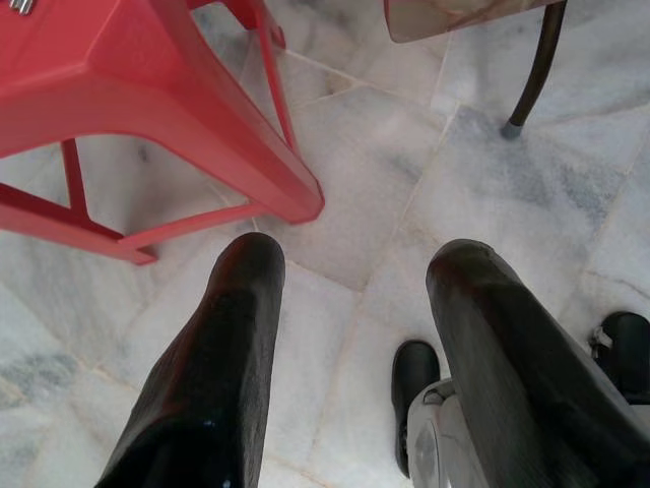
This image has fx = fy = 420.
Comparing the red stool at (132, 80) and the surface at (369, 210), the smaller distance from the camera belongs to the red stool at (132, 80).
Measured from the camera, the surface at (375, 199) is 656 millimetres away.
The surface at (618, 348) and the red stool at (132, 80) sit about 664 millimetres from each other.
